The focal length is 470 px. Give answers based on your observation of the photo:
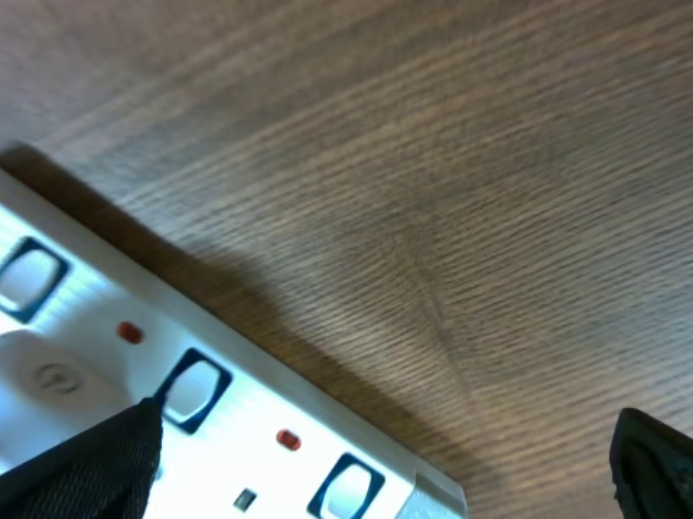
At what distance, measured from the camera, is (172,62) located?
14.0 centimetres

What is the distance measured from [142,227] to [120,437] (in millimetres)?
82

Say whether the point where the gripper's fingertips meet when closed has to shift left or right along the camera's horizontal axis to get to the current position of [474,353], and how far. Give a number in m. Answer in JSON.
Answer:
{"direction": "right", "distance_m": 0.033}

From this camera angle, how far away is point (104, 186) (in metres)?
0.15

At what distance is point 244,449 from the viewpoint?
13.6cm

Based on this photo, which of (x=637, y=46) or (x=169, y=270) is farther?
(x=169, y=270)

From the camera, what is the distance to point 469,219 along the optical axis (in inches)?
5.39

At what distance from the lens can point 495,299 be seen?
0.14 meters

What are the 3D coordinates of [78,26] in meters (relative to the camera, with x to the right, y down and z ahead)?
(-0.077, -0.067, 0.141)

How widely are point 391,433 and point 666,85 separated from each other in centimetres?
13.3

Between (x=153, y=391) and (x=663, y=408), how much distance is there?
155 millimetres

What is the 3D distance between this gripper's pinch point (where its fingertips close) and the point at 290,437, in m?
0.05

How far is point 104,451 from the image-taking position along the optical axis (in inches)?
3.16

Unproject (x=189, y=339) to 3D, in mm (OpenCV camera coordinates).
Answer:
(-44, 23, 136)

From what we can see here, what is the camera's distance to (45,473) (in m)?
0.07

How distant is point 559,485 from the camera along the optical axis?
15.1 cm

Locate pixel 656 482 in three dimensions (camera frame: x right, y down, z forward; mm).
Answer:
(53, 39, 76)

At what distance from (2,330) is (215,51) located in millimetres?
97

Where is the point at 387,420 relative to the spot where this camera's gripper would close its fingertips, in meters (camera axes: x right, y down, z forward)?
(0.006, 0.019, 0.060)

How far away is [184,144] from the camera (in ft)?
0.47

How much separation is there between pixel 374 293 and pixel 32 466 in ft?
0.31

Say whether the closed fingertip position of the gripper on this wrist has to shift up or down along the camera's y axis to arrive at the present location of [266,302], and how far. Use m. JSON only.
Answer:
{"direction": "up", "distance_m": 0.021}

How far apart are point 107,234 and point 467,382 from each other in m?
0.12

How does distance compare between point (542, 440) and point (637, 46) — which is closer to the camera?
point (637, 46)
